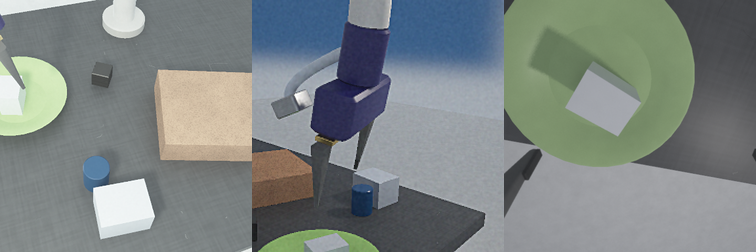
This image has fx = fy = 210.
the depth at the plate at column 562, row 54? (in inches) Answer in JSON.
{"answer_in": 7.8}

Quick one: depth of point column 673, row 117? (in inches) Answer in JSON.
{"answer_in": 8.3}

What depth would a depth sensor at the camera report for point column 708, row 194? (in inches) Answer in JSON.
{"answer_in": 44.2}

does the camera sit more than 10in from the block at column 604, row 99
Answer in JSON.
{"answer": false}

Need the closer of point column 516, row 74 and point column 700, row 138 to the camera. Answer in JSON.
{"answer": "point column 516, row 74"}

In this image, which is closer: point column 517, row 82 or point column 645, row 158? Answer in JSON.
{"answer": "point column 517, row 82"}

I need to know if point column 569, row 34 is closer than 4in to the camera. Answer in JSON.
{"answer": false}

